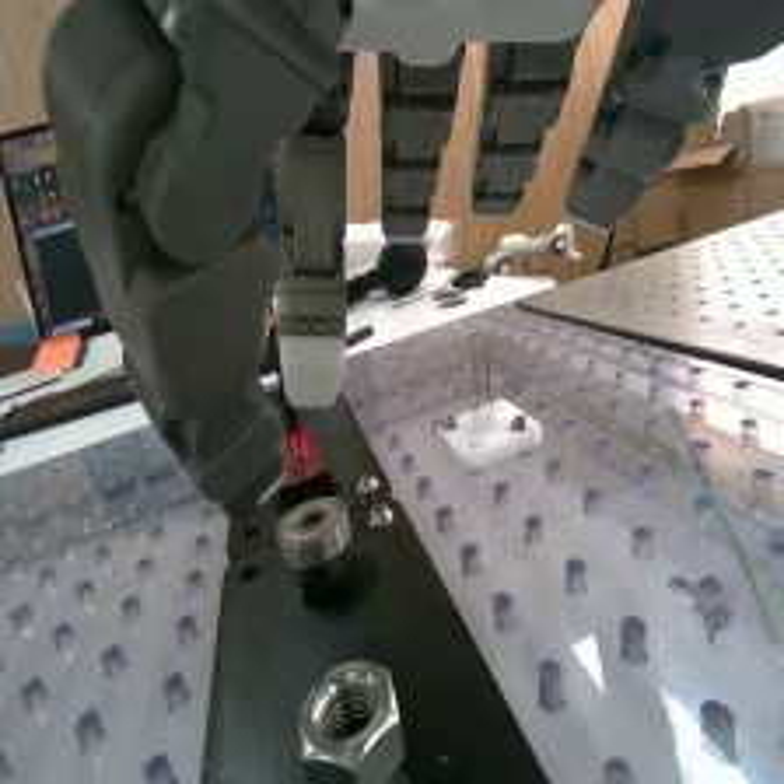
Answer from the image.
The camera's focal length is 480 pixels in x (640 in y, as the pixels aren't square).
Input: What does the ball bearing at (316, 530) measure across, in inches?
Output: 0.9 inches or so.
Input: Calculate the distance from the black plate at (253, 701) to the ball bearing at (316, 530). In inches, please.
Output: Straight line: 1.6 inches.
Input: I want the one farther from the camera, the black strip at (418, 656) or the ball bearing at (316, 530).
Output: The ball bearing is further away.
